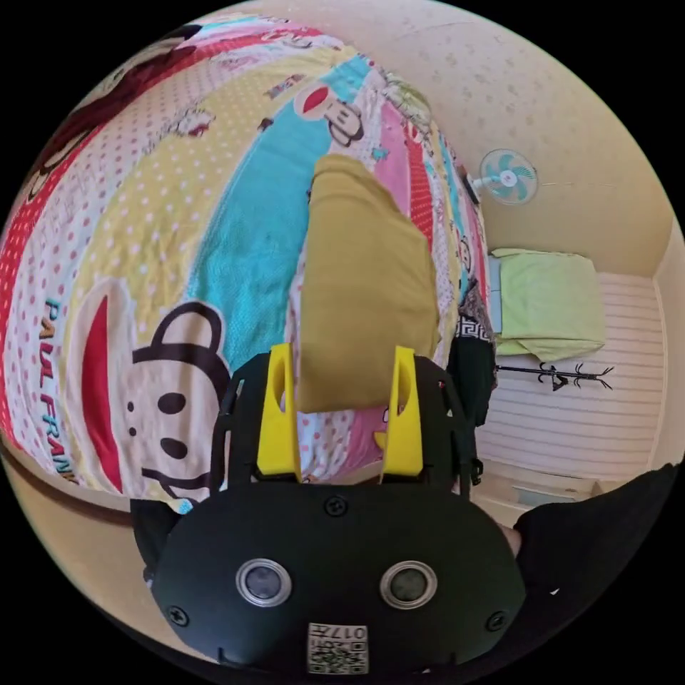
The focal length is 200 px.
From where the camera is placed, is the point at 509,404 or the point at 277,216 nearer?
the point at 277,216

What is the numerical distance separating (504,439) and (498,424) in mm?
195

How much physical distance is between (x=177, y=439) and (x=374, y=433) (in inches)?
9.70

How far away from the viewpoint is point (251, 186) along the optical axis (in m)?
0.164

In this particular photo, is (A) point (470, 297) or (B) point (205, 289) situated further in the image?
(A) point (470, 297)

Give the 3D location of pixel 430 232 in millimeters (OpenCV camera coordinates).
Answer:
(224, -310, 455)

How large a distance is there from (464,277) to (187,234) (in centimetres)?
78.4

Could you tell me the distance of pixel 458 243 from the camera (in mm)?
621

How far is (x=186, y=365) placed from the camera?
135mm

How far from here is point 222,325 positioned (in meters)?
0.158

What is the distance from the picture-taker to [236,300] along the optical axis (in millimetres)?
167

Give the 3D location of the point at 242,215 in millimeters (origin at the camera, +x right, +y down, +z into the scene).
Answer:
(-106, -138, 163)

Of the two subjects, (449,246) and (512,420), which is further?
(512,420)

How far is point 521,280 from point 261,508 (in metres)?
2.317

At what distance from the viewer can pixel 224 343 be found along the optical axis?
0.523 feet

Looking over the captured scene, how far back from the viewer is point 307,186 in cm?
21.4

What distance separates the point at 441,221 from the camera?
51.2 cm

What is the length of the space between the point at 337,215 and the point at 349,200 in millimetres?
33

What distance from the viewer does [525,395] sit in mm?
1628

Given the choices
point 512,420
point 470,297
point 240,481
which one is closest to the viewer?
point 240,481

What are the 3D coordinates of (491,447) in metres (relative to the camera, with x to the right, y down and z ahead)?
(1.730, 1.160, 1.854)

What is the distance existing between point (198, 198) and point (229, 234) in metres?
0.054

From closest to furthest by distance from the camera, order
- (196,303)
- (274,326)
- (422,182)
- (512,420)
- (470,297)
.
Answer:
1. (196,303)
2. (274,326)
3. (422,182)
4. (470,297)
5. (512,420)
